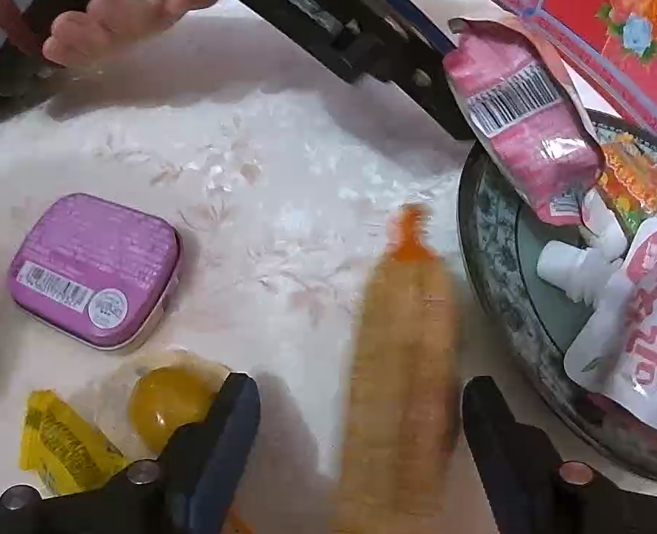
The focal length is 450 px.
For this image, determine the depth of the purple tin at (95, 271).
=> 12.8 cm.
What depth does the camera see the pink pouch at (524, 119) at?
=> 12.3 cm.
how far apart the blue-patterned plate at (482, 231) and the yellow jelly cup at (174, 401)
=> 11.1 cm.
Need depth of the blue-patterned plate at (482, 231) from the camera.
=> 14.8 cm.
